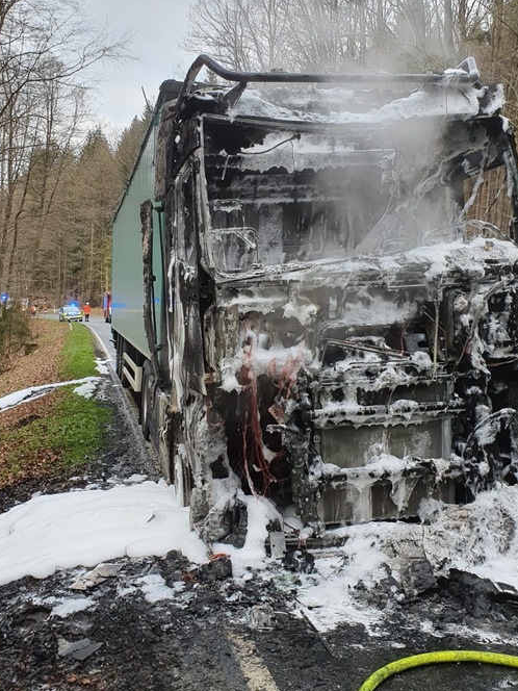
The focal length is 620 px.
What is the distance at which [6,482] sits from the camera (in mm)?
7102

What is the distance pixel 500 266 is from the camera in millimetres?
3964

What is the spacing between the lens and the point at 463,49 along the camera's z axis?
45.4 feet

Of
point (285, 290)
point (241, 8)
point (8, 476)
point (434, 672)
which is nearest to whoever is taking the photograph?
point (434, 672)

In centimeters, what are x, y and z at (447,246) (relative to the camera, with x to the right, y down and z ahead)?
(127, -67, 415)

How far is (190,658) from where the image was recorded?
313 cm

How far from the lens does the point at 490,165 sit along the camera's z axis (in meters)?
4.72

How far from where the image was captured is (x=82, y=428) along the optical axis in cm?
908

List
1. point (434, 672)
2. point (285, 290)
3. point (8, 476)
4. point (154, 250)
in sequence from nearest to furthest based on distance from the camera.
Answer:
point (434, 672) < point (285, 290) < point (154, 250) < point (8, 476)

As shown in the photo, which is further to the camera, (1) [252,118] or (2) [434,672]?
(1) [252,118]

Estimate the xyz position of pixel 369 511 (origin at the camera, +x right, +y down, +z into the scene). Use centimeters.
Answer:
(70, 104, 402)

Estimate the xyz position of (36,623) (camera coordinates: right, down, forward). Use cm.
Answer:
(-120, 150, 347)

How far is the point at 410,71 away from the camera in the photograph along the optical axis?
12.9 meters

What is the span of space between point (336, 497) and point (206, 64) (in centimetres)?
286

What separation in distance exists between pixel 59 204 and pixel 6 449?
87.8 ft

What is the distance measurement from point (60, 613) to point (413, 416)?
92.7 inches

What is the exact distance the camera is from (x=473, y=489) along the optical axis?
404 centimetres

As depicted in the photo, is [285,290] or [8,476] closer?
[285,290]

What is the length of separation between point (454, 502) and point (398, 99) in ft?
9.55

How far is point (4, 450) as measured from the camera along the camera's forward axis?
855 centimetres

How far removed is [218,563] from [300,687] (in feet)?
3.36

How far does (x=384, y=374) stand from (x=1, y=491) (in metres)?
4.75

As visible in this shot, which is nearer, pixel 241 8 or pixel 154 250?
pixel 154 250
